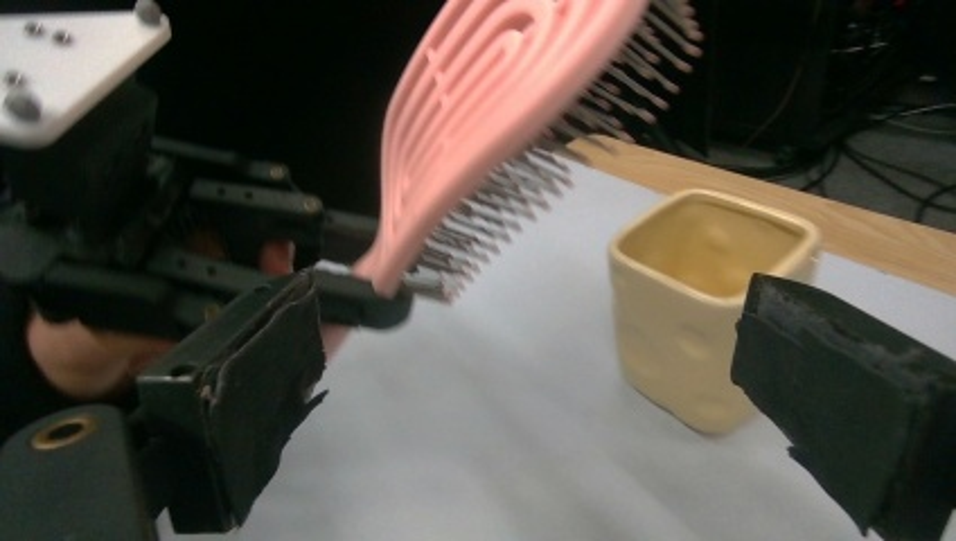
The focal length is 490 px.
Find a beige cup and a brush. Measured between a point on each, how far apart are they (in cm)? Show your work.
Beige cup: pixel (709, 240), depth ≈ 29.8 cm
Brush: pixel (528, 73), depth ≈ 10.7 cm
Gap across the image ≈ 13.2 cm
Depth gap = 29.8 − 10.7 = 19.1 cm
Distance = √(gap across the image² + depth gap²) = √(13.2² + 19.1²) = 23.2 cm
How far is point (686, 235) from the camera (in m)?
0.302
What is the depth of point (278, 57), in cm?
95.3
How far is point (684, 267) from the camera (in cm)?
31.3
